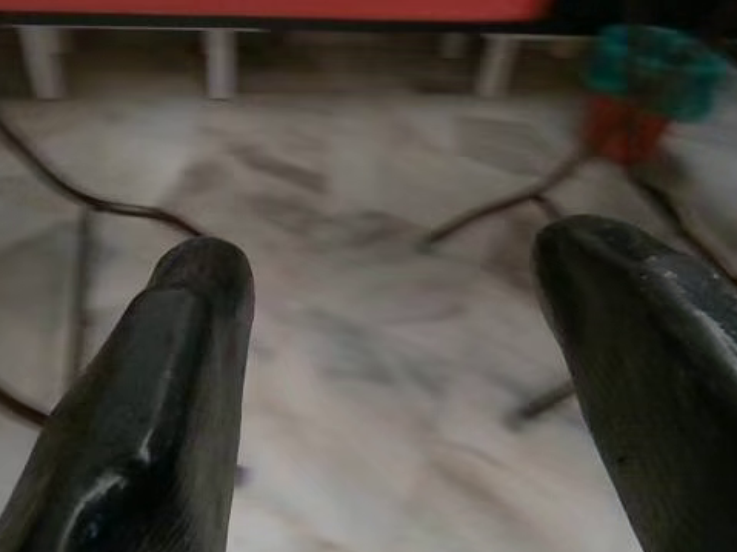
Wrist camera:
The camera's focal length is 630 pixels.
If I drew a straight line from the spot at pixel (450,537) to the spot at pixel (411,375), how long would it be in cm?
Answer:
25.6
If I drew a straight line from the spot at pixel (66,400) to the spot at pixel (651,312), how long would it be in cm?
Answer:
6.2
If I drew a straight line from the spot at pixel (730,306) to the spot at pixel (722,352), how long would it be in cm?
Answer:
0.7
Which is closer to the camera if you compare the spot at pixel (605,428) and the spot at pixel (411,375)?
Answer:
spot at pixel (605,428)
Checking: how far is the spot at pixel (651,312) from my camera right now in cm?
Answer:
7.0
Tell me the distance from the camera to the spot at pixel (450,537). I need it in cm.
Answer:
82.1
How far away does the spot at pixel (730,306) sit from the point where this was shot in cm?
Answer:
6.7
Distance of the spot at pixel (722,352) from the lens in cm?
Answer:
6.3
